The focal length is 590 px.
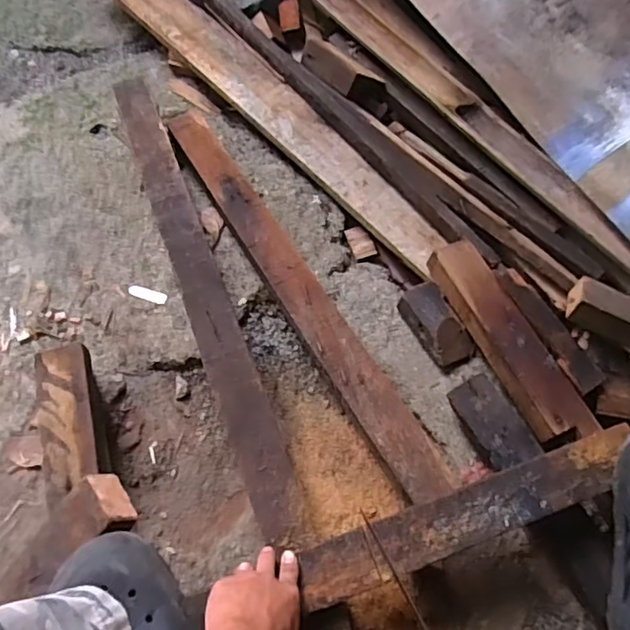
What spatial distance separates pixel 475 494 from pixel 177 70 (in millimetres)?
894

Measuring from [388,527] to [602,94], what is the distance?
68.0cm

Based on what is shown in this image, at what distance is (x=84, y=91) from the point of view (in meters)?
1.089

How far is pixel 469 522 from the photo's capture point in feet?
2.025

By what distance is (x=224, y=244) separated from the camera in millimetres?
921

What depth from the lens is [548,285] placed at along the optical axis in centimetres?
81.6

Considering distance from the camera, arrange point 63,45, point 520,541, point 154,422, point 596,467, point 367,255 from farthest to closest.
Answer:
point 63,45
point 367,255
point 154,422
point 520,541
point 596,467

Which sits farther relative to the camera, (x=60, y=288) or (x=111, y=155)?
(x=111, y=155)

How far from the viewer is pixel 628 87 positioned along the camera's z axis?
83.9 centimetres

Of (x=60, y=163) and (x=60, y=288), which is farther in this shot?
(x=60, y=163)

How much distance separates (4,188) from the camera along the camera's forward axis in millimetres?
983

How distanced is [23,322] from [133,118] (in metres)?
0.353

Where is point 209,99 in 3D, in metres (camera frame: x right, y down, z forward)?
(-0.189, -0.386, 1.054)

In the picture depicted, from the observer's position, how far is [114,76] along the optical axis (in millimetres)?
1102

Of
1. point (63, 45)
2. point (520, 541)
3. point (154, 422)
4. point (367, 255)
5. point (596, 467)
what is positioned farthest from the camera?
point (63, 45)

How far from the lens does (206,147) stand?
94.8cm

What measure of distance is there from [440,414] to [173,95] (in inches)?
28.64

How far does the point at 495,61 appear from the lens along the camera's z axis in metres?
0.917

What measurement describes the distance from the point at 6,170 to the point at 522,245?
2.781 feet

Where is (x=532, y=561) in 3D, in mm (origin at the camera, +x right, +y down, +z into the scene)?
(265, 301, 718)

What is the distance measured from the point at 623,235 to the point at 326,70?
0.548m

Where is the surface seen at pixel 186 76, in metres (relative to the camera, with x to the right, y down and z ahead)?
(-0.237, -0.440, 1.084)

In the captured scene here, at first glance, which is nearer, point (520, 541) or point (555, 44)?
point (520, 541)
